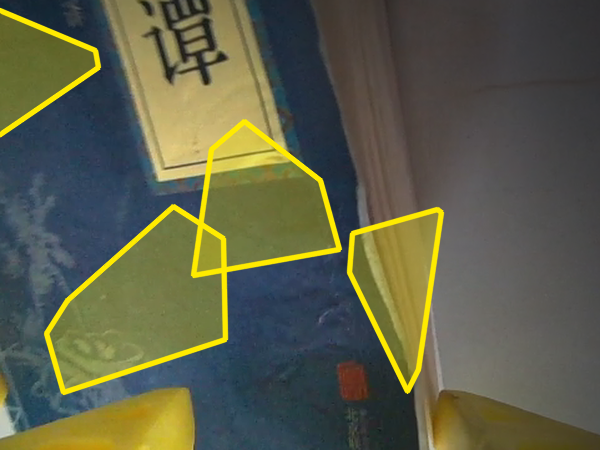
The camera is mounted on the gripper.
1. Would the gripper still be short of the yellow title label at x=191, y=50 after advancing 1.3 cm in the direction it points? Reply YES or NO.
YES
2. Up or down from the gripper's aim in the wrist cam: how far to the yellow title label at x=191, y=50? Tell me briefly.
The yellow title label at x=191, y=50 is 6.3 cm up.
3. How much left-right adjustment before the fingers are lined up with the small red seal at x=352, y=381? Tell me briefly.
Looks like 0.8 cm to the right.
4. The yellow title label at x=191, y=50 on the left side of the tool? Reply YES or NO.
YES
